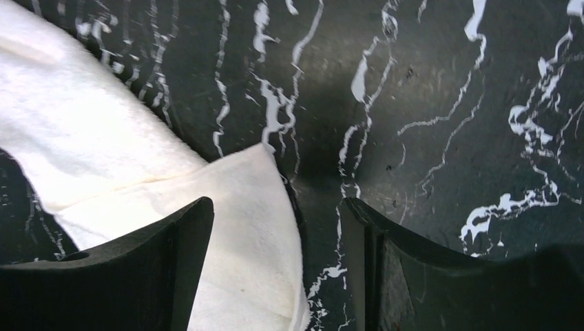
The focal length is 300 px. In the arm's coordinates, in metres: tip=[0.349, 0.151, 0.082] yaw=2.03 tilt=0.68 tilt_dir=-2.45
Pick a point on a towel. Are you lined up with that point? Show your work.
Towel: pixel (114, 174)
Where the gripper would land if lowered straight down: (295, 172)
Error right in the picture: about -0.129 m
Error up in the picture: about -0.001 m
Picture right, in the arm's axes = (cos(yaw), sin(yaw)) = (cos(2.03), sin(2.03)) = (-0.443, 0.896)
Picture up, in the arm's axes = (-sin(yaw), cos(yaw)) = (-0.896, -0.443)
Move = error right * picture right + error up * picture up = -0.129 * (-0.443, 0.896) + (-0.001) * (-0.896, -0.443) = (0.058, -0.115) m
Goal = tip + move = (0.349, 0.151) + (0.058, -0.115) = (0.407, 0.036) m
Distance to move = sqrt(0.058^2 + (-0.115)^2) = 0.129 m
Lined up (within 0.02 m)? 0.129 >= 0.02, so no
